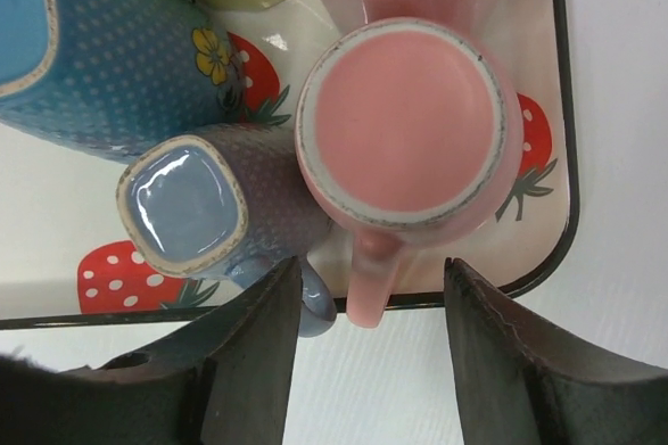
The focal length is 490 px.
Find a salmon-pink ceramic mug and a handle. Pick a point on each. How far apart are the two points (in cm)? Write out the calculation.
Salmon-pink ceramic mug: at (407, 116), depth ≈ 13.3 cm
Handle: at (377, 249), depth ≈ 14.4 cm
Offset in the image plane ≈ 3.8 cm
Depth offset = 14.4 - 13.3 = 1.1 cm
Distance = √(offset in the image plane² + depth offset²) = √(3.8² + 1.1²) = 4.0 cm
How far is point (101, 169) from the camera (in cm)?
25.6
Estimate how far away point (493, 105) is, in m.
0.129
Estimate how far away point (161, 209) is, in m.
0.159
